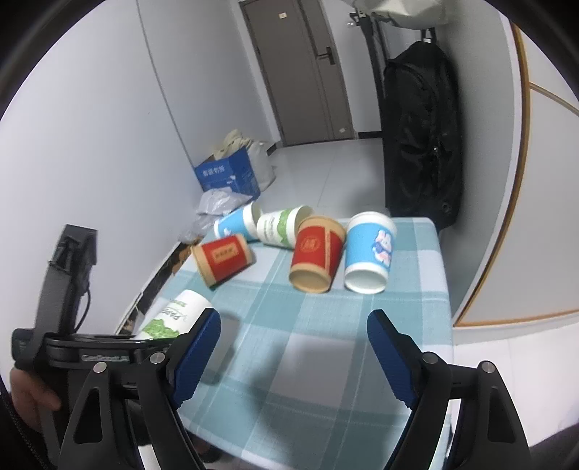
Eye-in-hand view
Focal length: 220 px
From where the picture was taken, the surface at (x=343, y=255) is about 1.1 feet away.
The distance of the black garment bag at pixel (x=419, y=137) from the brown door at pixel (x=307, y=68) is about 7.6 feet.
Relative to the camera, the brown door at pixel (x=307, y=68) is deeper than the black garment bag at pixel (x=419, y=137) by 4.9 feet.
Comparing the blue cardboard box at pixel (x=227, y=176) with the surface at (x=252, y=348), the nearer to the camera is the surface at (x=252, y=348).
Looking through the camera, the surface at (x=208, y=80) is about 4.3 feet away.
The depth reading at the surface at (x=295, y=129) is 7.8 feet.
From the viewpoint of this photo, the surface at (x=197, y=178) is 4.5 feet away.
